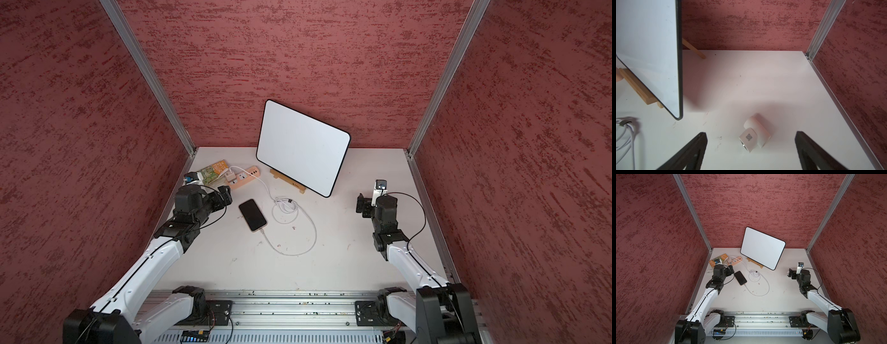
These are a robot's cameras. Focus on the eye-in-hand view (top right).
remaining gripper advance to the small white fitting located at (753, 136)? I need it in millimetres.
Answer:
73
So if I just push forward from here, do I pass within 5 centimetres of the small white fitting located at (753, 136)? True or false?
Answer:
False
